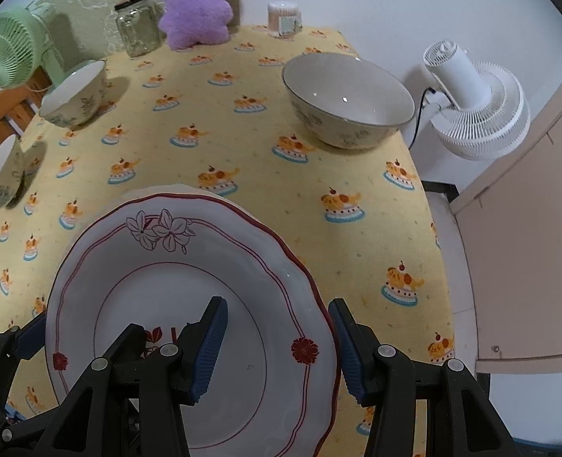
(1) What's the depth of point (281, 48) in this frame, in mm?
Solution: 330 mm.
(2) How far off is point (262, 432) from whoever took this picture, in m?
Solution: 0.088 m.
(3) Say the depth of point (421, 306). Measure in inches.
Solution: 7.0 in.
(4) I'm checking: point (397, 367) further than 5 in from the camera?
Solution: No.
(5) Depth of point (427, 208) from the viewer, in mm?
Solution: 218 mm.
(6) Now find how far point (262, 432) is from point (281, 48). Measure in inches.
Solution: 18.6 in.
